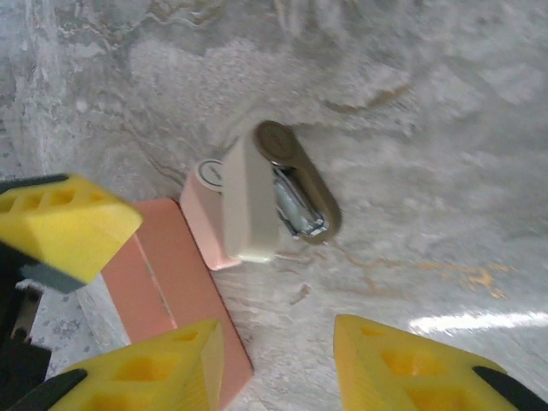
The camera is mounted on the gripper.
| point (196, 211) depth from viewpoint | 19.0 cm |
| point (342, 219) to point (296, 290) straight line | 6.3 cm |
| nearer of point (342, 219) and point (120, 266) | Point (342, 219) |
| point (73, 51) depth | 33.6 cm |
